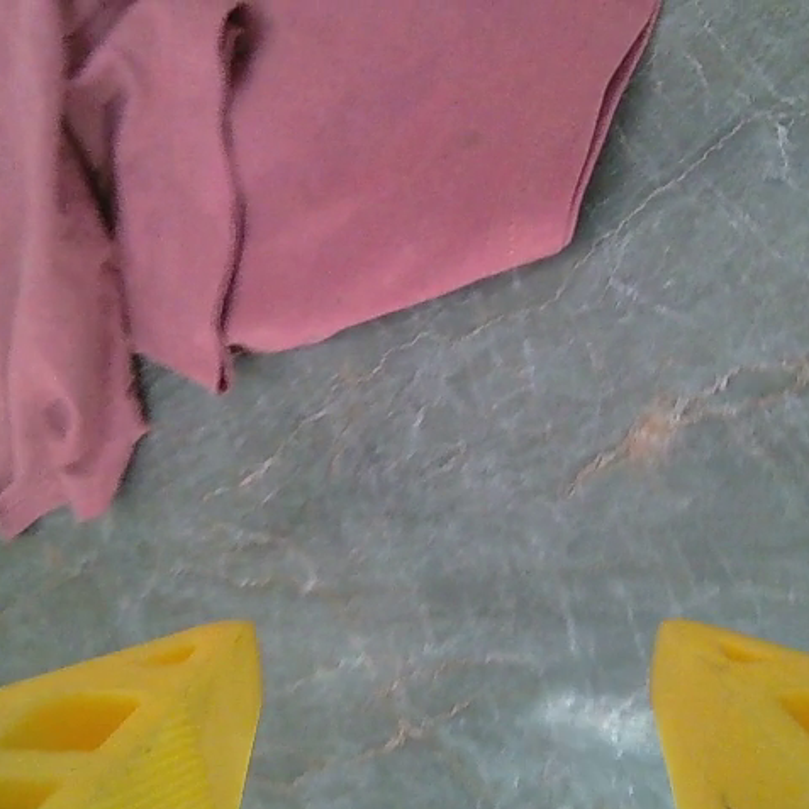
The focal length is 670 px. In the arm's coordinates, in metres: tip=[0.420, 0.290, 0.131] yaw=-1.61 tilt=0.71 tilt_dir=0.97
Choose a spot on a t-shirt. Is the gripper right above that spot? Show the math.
T-shirt: pixel (362, 170)
Going straight down, the gripper lands at: (688, 496)
Gap right in the image ≈ -0.102 m
Gap up in the image ≈ 0.099 m
Image right, in the arm's axes = (cos(yaw), sin(yaw)) = (cos(-1.61), sin(-1.61)) = (-0.039, -0.999)
Image up, in the arm's axes = (-sin(yaw), cos(yaw)) = (0.999, -0.039)
Move = gap right × image right + gap up × image up = -0.102 × (-0.039, -0.999) + 0.099 × (0.999, -0.039) = (0.103, 0.098) m
Goal = tip + move = (0.420, 0.290) + (0.103, 0.098) = (0.523, 0.388) m
Length of the move = √(0.103² + 0.098²) = 0.142 m
Lined up (within 0.02 m)? 0.142 ≥ 0.02, so no
